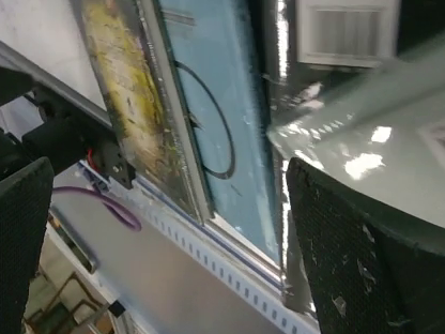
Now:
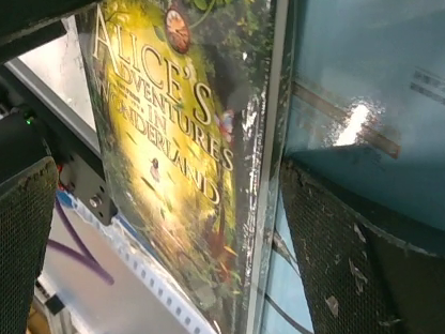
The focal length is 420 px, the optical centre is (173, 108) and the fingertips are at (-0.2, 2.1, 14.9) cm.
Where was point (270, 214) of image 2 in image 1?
[180, 100]
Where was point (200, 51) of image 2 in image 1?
[119, 10]
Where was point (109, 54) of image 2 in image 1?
[94, 40]
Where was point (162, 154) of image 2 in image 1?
[129, 91]
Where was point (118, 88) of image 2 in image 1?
[103, 61]
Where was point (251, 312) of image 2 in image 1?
[195, 176]
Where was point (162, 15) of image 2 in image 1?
[103, 1]
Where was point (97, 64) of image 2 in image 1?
[92, 52]
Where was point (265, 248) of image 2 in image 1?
[185, 124]
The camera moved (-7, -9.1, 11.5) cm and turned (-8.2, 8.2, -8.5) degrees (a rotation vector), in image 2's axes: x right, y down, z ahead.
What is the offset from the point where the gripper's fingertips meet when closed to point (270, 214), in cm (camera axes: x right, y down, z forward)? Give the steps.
Match in image 1: (180, 100)
Lens distortion: small
With the camera's turn undone = (180, 100) rotated by (8.2, -8.2, 8.5) degrees = (125, 36)
Parallax in y = 36 - 214 = -178 px
Pixels from centre = 36 - 108 = -72 px
Depth = (focal length · move down - pixels from centre · move ahead) / parallax = (420 · (-9.1) - (-72) · 11.5) / (-178) = (-3822 - (-828)) / (-178) = -2994 / (-178) = 16.8 cm
Right of the camera = (x - centre x) · depth / focal length = (270 - 173) · 16.8 / 420 = 3.9 cm
Down from the camera = (y - centre y) · depth / focal length = (214 - 108) · 16.8 / 420 = 4.2 cm
Offset = (right, down, depth) - fingertips = (3.9, 4.2, 16.8) - (-0.2, 2.1, 14.9) = (4.1, 2.1, 1.9) cm
If I closed now, would that point be between the fingertips? no
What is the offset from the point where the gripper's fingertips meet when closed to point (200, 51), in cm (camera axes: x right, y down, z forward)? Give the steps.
Match in image 1: (119, 10)
Lens distortion: small
With the camera's turn undone = (119, 10) rotated by (8.2, -8.2, 8.5) degrees = (73, -72)
Parallax in x = 73 - 200 = -127 px
Pixels from centre = 73 - 173 = -100 px
Depth = (focal length · move right - pixels from centre · move ahead) / parallax = (420 · (-7) - (-100) · 11.5) / (-127) = (-2940 - (-1150)) / (-127) = -1790 / (-127) = 14.1 cm
Right of the camera = (x - centre x) · depth / focal length = (200 - 173) · 14.1 / 420 = 0.9 cm
Down from the camera = (y - centre y) · depth / focal length = (51 - 108) · 14.1 / 420 = -1.9 cm
Offset = (right, down, depth) - fingertips = (0.9, -1.9, 14.1) - (-0.2, 2.1, 14.9) = (1.1, -4.0, -0.8) cm
If I closed now, would that point be between the fingertips? no
